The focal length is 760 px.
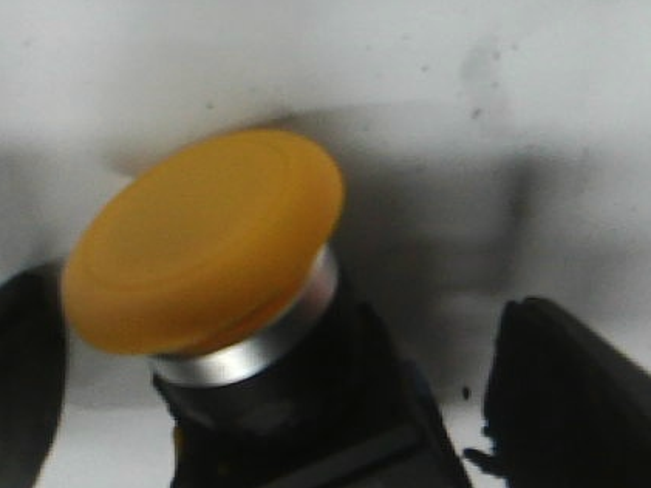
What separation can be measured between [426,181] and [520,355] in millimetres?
29

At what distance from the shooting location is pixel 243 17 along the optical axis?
0.100 meters

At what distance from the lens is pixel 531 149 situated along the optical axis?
118mm

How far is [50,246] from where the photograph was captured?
11.2cm

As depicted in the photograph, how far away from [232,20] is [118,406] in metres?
0.067

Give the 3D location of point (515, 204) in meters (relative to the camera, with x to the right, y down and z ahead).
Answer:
(0.030, -0.006, 0.123)

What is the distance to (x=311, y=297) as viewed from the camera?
0.316 ft

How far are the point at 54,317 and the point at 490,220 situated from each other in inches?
2.71

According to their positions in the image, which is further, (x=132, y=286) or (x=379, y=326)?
(x=379, y=326)

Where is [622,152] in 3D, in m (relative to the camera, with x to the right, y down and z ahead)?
(0.047, -0.015, 0.121)

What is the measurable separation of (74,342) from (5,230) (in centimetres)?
2.2

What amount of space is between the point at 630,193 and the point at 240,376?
7.1 centimetres

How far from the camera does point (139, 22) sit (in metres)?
0.098

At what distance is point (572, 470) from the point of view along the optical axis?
98 millimetres

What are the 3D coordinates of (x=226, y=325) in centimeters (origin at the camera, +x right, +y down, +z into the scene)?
(-1.2, 0.9, 8.9)

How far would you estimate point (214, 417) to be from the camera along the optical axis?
0.331 ft

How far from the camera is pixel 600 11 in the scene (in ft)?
0.358

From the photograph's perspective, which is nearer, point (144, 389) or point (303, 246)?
point (303, 246)

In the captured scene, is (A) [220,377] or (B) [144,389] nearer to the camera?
(A) [220,377]

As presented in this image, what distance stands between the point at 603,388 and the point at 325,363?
3.3cm

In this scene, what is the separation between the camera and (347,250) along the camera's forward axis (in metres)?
0.121
